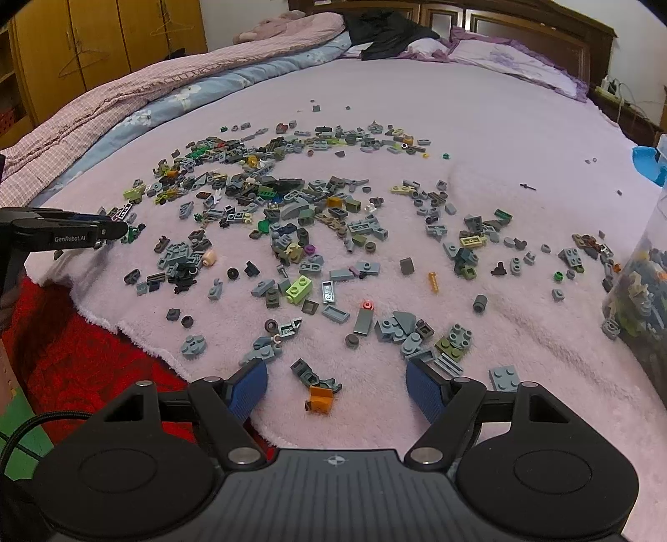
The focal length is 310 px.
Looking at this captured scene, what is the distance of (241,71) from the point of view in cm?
79.8

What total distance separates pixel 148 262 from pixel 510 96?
2.968 ft

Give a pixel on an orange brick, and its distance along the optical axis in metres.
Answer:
(319,398), 0.146 metres

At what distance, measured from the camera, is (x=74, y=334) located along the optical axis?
18.3 cm

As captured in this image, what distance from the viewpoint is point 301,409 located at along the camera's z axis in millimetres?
147

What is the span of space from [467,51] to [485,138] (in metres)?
1.31

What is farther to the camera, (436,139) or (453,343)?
(436,139)

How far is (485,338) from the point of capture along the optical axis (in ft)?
0.55

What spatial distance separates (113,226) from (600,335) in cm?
41.7

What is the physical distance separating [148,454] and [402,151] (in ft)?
1.20

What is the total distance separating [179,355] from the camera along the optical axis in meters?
0.17

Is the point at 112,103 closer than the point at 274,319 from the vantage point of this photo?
No

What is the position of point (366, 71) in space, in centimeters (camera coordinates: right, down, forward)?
(9.1, -69.5, 80.6)

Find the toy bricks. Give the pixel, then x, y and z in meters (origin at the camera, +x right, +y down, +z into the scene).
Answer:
(300, 234), at (-0.028, -0.042, 0.228)

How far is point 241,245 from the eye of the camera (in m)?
0.23

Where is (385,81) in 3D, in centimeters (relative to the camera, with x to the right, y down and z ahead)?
(12.4, -54.5, 67.0)

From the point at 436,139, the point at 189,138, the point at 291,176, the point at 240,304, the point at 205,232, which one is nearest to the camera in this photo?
the point at 240,304

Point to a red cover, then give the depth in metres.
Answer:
[84,355], 0.170 metres

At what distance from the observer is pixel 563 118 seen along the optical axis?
549 mm

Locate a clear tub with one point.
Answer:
(642,292)

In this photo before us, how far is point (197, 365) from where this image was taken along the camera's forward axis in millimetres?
164
